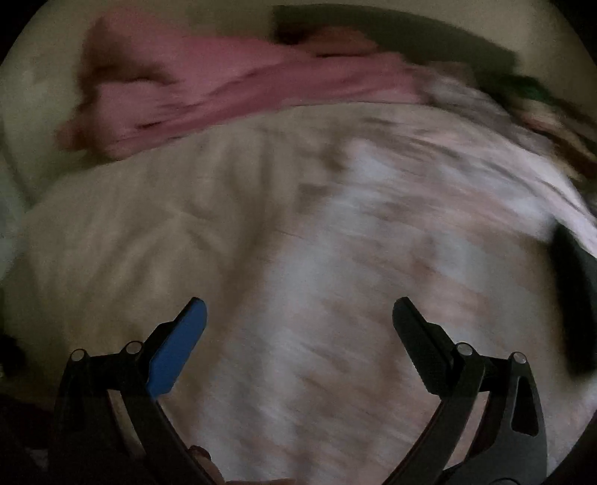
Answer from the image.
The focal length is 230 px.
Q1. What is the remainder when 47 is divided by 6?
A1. The remainder is 5.

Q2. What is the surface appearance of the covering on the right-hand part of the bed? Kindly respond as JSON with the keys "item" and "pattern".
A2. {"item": "covering on the right-hand part of the bed", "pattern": "blurry, mottled patches of pale and brownish-pink tones"}

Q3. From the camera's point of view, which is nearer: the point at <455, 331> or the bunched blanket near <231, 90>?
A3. point at <455, 331>

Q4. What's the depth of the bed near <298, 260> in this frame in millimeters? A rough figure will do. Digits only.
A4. 219

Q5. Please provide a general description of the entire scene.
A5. The photo shows a dimly lit bed with pale, mottled bedding spread across it and a bunched pink fabric near the far end. Other rumpled items lie towards the right, including a dark object at the edge of the view. Two dark gripper fingers, one with a blue pad, extend into the foreground.

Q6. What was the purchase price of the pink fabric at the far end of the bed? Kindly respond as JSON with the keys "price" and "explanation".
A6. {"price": null, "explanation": "The purchase price cannot be determined from the photo."}

